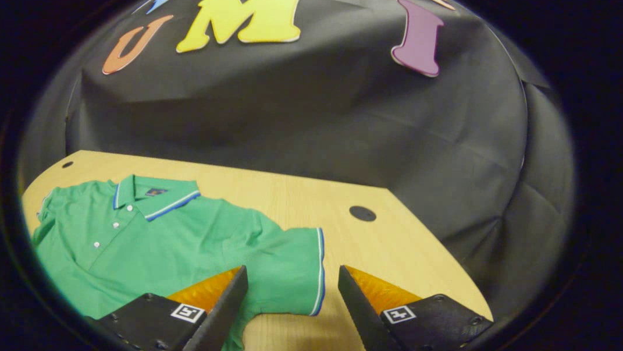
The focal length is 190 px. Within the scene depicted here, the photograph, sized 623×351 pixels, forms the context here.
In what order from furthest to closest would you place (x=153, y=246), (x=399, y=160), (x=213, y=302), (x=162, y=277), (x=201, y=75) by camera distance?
(x=399, y=160) > (x=201, y=75) > (x=153, y=246) > (x=162, y=277) > (x=213, y=302)

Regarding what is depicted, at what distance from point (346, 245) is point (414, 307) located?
7.00 inches

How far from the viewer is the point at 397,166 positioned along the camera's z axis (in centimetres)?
44.7

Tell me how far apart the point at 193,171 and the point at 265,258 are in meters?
0.30

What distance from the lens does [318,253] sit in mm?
183

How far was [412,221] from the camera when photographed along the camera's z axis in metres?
0.33

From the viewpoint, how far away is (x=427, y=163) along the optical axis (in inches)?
16.48

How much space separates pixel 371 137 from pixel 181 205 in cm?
41.7

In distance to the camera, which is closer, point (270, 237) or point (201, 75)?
point (270, 237)

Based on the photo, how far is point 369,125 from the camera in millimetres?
406

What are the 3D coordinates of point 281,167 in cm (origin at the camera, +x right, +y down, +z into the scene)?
(-7.3, -2.3, 44.8)

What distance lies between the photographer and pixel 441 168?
406 mm

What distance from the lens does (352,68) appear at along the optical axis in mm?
340

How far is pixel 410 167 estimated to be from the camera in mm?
438

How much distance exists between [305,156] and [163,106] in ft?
1.36

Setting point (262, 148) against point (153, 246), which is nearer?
point (153, 246)

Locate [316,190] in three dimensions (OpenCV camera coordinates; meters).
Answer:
(0.011, 0.034, 0.390)

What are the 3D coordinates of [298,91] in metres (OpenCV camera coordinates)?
(-0.024, -0.207, 0.367)

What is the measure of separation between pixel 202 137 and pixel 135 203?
10.58 inches

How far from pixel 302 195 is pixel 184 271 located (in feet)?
0.85

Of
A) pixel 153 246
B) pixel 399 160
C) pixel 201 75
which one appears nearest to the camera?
pixel 153 246

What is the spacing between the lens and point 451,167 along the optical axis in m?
0.39

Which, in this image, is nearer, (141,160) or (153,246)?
(153,246)
